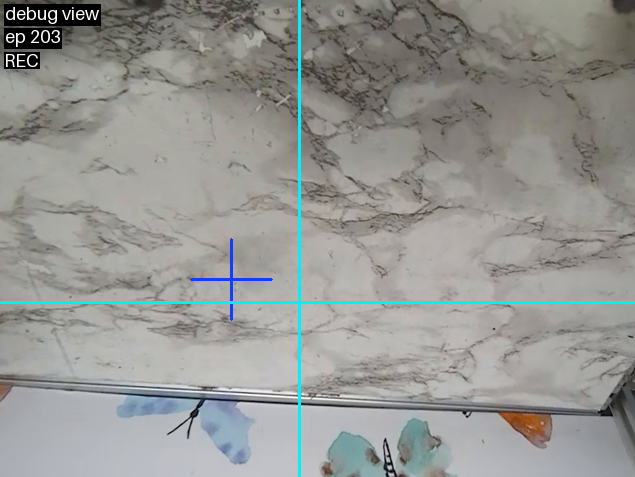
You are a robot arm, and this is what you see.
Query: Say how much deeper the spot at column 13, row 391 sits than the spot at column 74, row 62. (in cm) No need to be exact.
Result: I'd say 21 cm.
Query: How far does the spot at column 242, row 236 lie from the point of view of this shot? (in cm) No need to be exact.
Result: The camera is 36 cm from the spot at column 242, row 236.
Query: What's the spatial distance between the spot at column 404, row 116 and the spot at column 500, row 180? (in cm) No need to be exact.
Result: Approximately 8 cm.
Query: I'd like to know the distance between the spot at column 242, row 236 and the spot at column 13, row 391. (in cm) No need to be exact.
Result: Around 31 cm.
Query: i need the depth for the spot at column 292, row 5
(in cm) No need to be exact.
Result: Its depth is about 26 cm.
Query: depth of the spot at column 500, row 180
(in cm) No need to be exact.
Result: Its depth is about 31 cm.
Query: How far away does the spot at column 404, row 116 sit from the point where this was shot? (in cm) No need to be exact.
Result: 29 cm or so.
